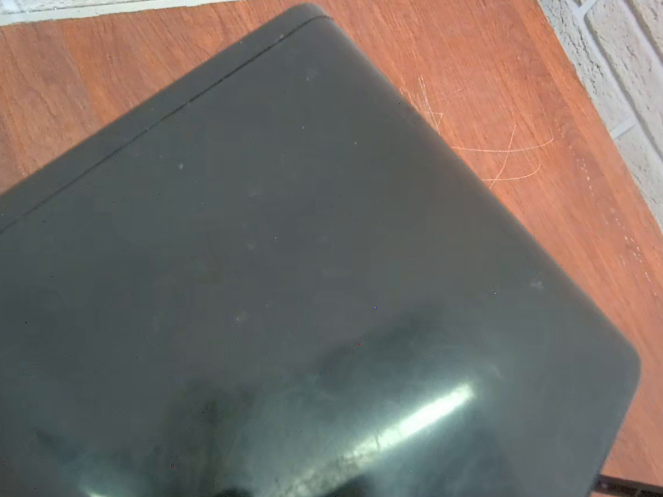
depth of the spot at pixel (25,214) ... 11.1 cm
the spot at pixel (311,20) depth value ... 16.6 cm
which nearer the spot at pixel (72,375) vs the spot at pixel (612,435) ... the spot at pixel (72,375)
